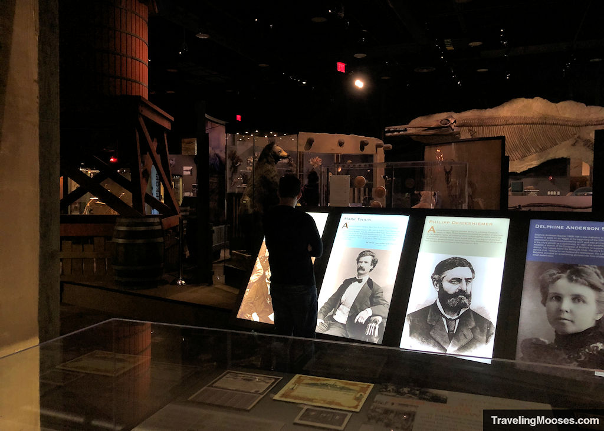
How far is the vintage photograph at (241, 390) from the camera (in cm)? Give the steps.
Endpoints: (188, 400), (282, 377)
Real size ≈ 27.4 cm
Apparent size = √((282 − 188)² + (400 − 377)²) = 97 px
Focal length ≈ 460 px
Distance from the camera = focal length × real size ÷ apparent size = 460 × 27.4 ÷ 97 = 129.9 cm
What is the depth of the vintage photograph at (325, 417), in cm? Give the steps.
Endpoints: (298, 414), (348, 422)
Real size ≈ 12.6 cm
Apparent size = √((348 − 298)² + (422 − 414)²) = 51 px
Distance from the camera = focal length × real size ÷ apparent size = 460 × 12.6 ÷ 51 = 113.6 cm
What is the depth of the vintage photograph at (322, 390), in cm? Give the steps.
Endpoints: (282, 387), (367, 398)
Real size ≈ 23.8 cm
Apparent size = √((367 − 282)² + (398 − 387)²) = 86 px
Distance from the camera = focal length × real size ÷ apparent size = 460 × 23.8 ÷ 86 = 127.3 cm
